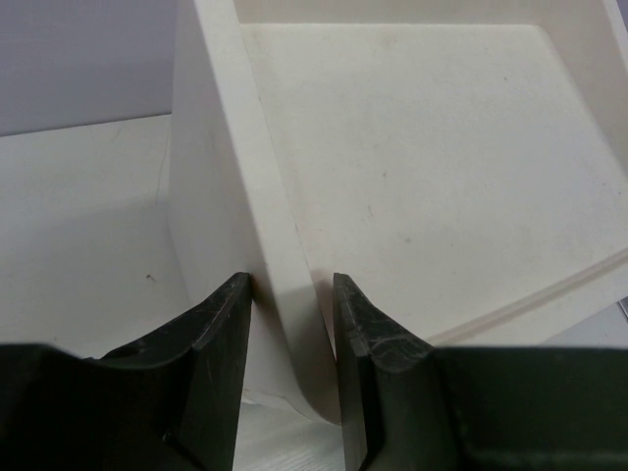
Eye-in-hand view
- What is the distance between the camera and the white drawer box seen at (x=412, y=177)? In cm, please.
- 18.6 cm
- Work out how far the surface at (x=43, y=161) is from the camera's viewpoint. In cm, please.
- 35.7 cm
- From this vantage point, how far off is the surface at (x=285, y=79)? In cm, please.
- 17.8 cm
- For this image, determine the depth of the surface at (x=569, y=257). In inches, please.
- 8.0 in
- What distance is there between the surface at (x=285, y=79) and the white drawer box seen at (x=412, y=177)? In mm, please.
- 76 mm
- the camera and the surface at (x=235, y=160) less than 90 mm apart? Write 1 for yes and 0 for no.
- 0
